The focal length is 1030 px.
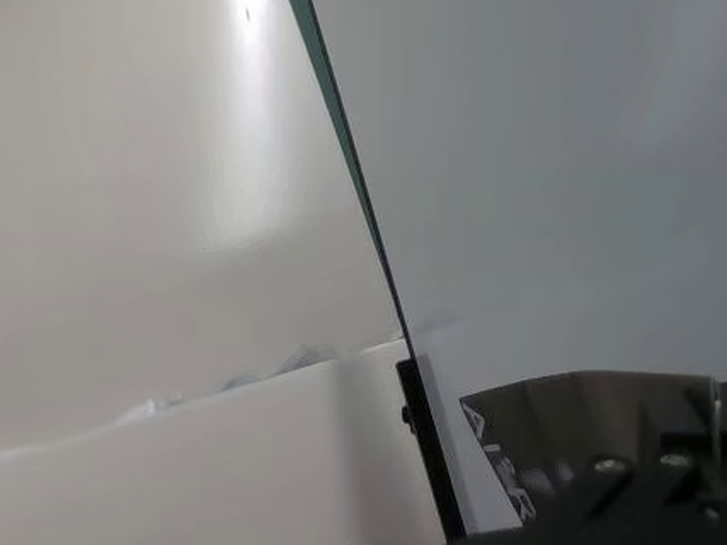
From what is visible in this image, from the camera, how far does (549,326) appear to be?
1.732ft

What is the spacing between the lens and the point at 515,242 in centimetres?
54.7

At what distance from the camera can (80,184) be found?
1404mm

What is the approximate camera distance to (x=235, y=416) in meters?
1.121

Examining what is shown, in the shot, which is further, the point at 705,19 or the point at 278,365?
the point at 278,365

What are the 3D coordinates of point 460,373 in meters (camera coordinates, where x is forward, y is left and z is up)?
(0.771, -0.073, -0.076)

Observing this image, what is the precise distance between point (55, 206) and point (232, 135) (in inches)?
9.83

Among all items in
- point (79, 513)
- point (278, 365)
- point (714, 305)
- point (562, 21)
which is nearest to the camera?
point (714, 305)

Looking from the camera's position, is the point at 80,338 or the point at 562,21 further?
the point at 80,338

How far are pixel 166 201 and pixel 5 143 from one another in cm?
22.6

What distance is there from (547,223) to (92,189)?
1021 millimetres

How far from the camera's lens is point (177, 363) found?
133.8cm

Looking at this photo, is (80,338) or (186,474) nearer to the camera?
(186,474)

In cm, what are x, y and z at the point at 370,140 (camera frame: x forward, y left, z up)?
(87.4, -0.6, 11.2)

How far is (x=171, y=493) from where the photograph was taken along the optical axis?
43.14 inches

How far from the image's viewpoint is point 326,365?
3.739ft

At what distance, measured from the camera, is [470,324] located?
697mm

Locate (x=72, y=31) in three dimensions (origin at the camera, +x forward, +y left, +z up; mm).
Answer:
(1468, 404, 336)

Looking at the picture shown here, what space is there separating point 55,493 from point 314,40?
2.320 feet

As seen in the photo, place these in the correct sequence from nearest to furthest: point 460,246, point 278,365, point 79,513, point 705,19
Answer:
1. point 705,19
2. point 460,246
3. point 79,513
4. point 278,365

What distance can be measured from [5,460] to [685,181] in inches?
36.49

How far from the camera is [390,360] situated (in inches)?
45.28

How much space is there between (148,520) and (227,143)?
55.2cm
